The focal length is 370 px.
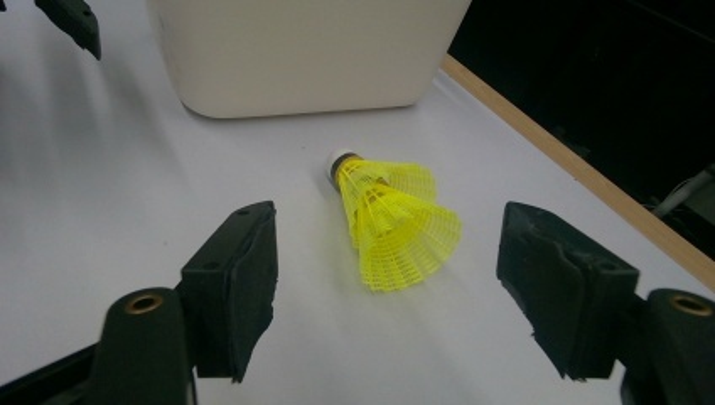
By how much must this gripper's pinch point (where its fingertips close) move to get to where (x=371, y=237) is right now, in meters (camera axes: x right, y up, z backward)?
(0.000, -0.013, -0.092)

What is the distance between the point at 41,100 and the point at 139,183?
103mm

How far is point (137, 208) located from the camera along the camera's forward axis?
216 millimetres

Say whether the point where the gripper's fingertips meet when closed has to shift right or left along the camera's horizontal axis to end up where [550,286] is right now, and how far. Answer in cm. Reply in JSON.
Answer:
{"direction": "right", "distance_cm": 3.3}

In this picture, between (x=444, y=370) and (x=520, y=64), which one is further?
(x=520, y=64)

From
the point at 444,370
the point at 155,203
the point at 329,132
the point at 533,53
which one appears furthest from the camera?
the point at 533,53

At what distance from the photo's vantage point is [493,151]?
14.67 inches

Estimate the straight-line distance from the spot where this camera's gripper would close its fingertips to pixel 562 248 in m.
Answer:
0.050

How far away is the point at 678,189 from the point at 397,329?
62.34 inches

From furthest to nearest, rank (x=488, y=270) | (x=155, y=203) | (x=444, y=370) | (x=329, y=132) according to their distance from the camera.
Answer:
(x=329, y=132), (x=488, y=270), (x=155, y=203), (x=444, y=370)

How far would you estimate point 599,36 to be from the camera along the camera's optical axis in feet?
3.920

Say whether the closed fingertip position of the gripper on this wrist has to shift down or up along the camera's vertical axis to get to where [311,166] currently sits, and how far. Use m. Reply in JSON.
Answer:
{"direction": "up", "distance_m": 0.034}

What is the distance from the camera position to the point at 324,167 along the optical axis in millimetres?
282

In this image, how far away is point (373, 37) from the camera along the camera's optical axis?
28.9 cm

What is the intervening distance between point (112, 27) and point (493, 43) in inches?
54.29

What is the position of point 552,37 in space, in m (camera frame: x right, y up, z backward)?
(0.687, 0.577, -1.279)

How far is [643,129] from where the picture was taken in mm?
1326

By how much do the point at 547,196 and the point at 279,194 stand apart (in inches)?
9.83

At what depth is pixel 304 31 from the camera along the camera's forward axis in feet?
0.844

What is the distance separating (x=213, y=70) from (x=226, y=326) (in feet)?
0.751

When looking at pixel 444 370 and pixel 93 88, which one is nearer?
pixel 444 370

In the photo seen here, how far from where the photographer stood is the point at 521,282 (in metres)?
0.089

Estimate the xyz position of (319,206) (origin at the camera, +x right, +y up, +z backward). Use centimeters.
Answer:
(-2.6, -0.3, -25.7)

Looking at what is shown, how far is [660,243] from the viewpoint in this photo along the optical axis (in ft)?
1.209

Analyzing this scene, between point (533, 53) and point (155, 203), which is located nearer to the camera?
point (155, 203)

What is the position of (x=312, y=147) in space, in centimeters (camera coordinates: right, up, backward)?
(-3.6, 4.4, -29.8)

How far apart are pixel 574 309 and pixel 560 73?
150.3 cm
